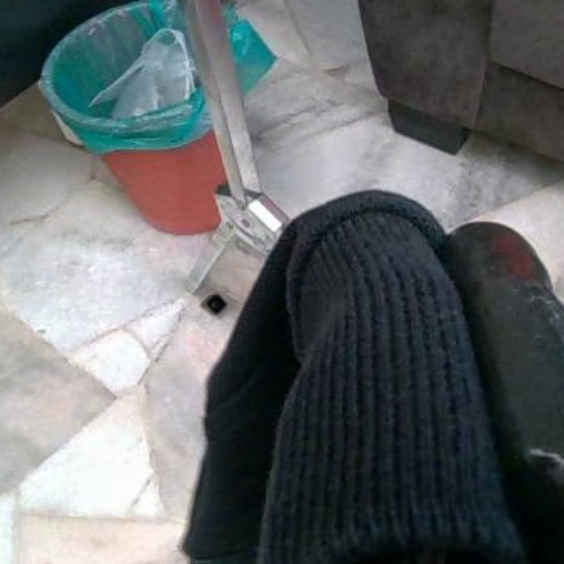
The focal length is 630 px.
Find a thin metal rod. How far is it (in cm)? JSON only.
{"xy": [232, 148], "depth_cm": 52.2}
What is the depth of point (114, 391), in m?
0.835
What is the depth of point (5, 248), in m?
0.990
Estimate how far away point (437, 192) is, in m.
1.003
